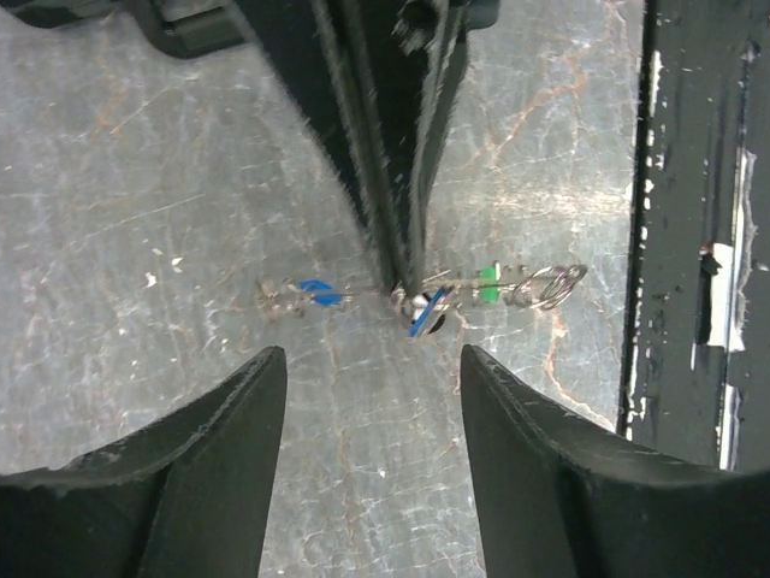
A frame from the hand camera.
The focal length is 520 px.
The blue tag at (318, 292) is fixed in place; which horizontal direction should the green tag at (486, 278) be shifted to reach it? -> left
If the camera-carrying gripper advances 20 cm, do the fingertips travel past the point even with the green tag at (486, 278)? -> Yes
